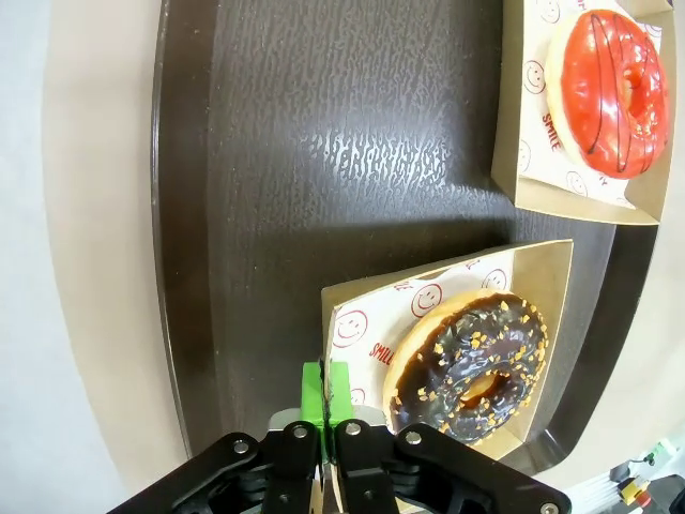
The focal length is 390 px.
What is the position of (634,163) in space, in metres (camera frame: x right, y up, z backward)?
(0.160, 0.055, -0.160)

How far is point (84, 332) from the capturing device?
0.185m

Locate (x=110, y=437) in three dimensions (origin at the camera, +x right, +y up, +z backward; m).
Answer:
(-0.150, -0.115, -0.211)

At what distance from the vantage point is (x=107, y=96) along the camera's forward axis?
0.150 meters

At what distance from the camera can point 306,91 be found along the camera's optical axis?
0.164 meters

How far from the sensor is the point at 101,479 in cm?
22.3

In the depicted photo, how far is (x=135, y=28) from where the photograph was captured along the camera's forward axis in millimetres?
141

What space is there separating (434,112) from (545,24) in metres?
0.084

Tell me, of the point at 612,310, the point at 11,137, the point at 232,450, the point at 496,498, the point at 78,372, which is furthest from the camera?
the point at 612,310

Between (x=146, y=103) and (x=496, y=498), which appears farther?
(x=146, y=103)

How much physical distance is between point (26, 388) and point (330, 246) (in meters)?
0.221

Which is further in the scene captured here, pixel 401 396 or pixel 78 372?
pixel 78 372

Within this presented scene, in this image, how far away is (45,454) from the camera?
0.209 meters

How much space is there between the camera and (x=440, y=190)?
190mm

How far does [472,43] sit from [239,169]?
133 mm

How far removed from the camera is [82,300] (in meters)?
0.179

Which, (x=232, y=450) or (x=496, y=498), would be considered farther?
(x=232, y=450)

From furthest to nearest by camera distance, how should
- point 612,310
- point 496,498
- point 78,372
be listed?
point 612,310
point 78,372
point 496,498

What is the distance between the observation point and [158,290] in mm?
177

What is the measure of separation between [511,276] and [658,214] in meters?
0.118

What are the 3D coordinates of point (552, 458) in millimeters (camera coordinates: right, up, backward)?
(183, -164, -263)

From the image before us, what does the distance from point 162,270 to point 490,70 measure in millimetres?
193

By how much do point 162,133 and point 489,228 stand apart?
17.2cm
